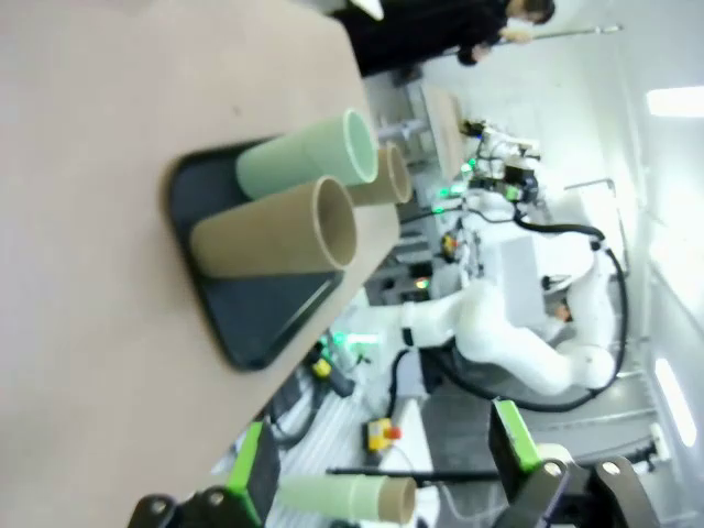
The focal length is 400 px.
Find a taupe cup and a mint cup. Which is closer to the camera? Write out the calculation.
Taupe cup: at (299, 230), depth ≈ 33.1 cm
Mint cup: at (336, 147), depth ≈ 41.2 cm
Compare the depths: 33.1 < 41.2
Closer: taupe cup
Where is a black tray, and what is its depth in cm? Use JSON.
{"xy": [255, 314], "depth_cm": 48.4}
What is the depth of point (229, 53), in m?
0.486
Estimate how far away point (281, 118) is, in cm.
59.5
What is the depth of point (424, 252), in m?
2.453
